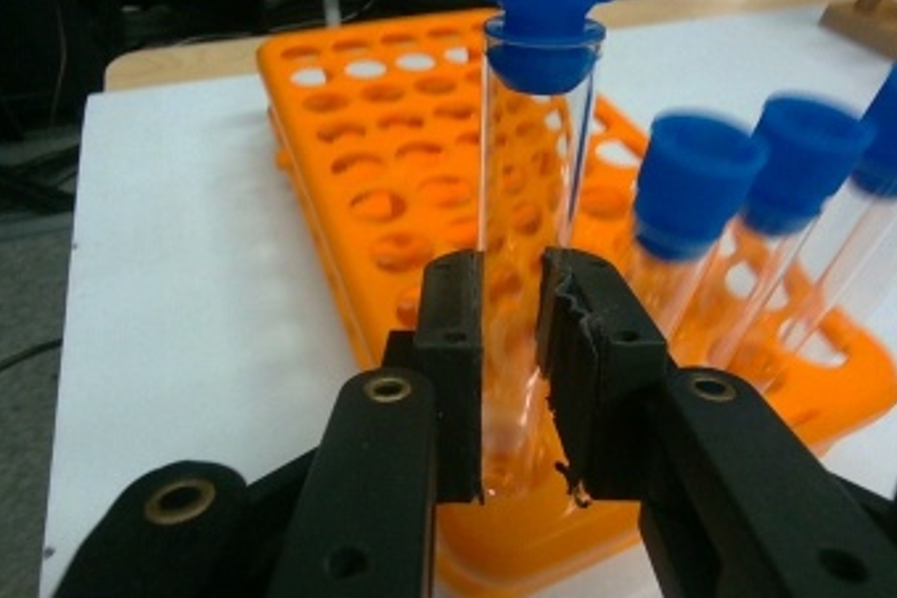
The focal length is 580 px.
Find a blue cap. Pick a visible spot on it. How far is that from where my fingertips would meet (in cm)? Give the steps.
Where the fingertips would meet: pixel (509, 319), depth ≈ 11.4 cm
Blue cap: pixel (705, 160), depth ≈ 7.9 cm
Forward = object depth − fingertip depth = 7.9 − 11.4 = -3.5 cm
Right of the fingertips ≈ 2.4 cm
Down from the fingertips ≈ -2.4 cm
Distance = √(forward² + right² + down²) = √((-3.5)² + 2.4² + (-2.4)²) = 4.9 cm
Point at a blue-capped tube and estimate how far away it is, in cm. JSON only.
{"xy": [543, 38], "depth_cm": 6.1}
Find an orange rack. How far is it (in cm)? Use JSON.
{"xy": [371, 85], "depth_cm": 23.3}
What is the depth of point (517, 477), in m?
0.115
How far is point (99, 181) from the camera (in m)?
0.258
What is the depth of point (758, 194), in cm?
9.3
